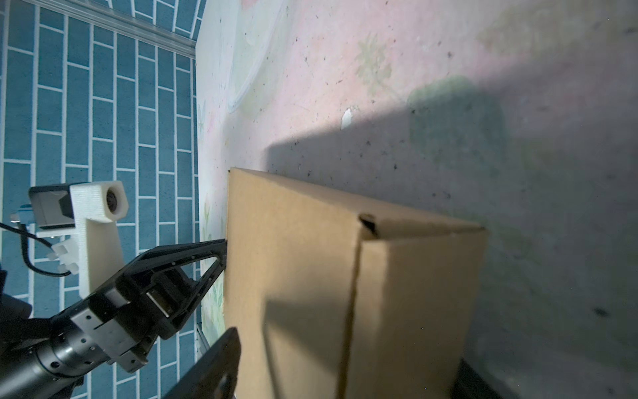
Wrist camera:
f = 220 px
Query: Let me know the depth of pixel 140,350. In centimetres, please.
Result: approximately 18.1cm
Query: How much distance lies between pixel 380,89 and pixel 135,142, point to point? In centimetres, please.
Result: approximately 68.8cm
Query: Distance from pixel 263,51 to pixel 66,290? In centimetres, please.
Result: approximately 63.1cm
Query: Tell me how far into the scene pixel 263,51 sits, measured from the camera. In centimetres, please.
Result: approximately 24.8cm
